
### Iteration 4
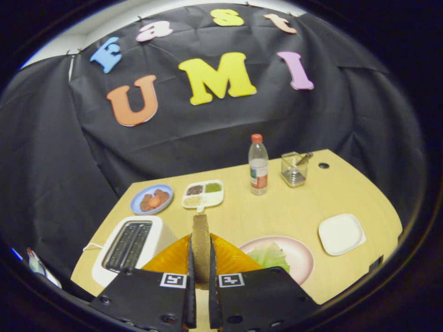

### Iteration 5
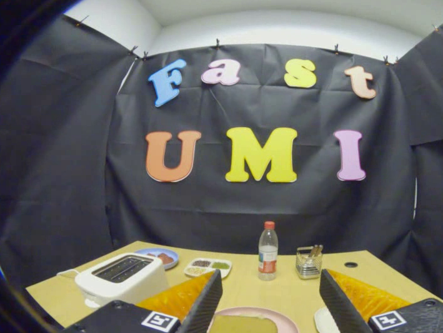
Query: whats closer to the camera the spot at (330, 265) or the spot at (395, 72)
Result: Closer: the spot at (330, 265)
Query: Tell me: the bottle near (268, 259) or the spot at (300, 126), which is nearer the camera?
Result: The bottle near (268, 259), it seems.
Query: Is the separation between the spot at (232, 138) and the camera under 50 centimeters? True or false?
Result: False.
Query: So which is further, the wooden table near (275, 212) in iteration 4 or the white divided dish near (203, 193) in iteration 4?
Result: The farther one is the white divided dish.
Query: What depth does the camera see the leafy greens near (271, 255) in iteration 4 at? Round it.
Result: 26 centimeters from the camera.
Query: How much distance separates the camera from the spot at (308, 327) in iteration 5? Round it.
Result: About 27 centimeters from the camera.
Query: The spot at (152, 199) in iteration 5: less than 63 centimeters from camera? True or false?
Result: False.
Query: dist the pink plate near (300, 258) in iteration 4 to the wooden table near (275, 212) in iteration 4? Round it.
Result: approx 20 centimeters
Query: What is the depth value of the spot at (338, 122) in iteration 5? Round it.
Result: Close to 95 centimeters.
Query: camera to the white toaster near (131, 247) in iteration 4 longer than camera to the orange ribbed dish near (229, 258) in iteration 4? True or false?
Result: True.
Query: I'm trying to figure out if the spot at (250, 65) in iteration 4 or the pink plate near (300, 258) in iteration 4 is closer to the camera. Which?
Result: The pink plate near (300, 258) in iteration 4 is nearer.
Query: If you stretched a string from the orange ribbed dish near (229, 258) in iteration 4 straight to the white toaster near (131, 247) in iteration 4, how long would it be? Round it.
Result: Somewhere around 19 centimeters.
